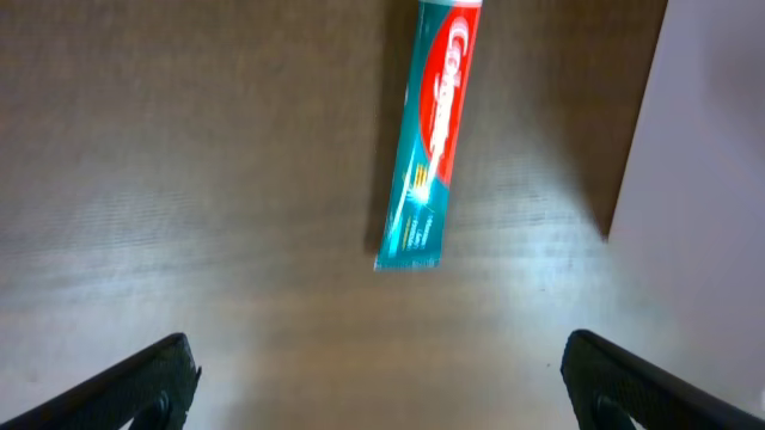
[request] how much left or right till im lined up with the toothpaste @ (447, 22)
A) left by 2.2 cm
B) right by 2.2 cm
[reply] B
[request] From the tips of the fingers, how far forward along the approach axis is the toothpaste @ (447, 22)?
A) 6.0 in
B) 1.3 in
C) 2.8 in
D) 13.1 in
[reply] C
